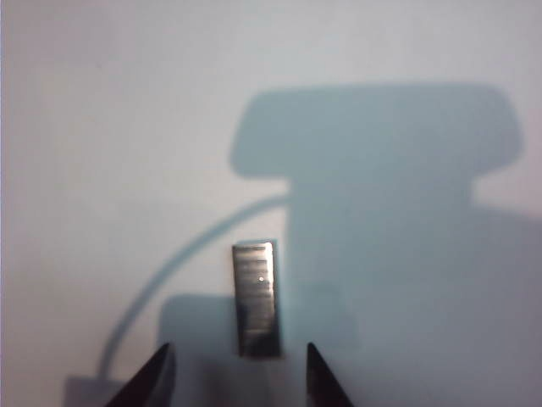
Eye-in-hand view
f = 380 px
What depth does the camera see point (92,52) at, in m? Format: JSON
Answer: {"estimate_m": 0.133}
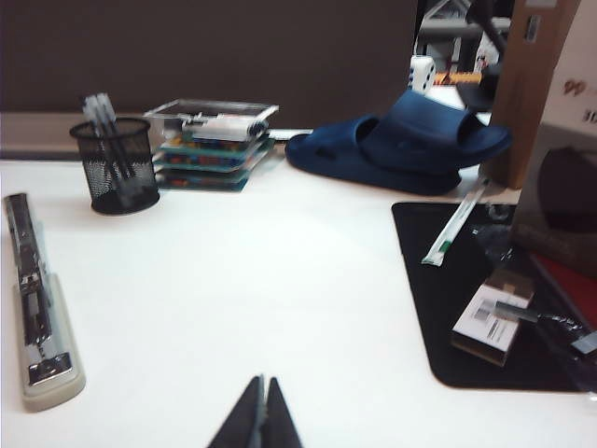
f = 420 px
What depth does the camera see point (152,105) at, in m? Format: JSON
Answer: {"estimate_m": 0.767}
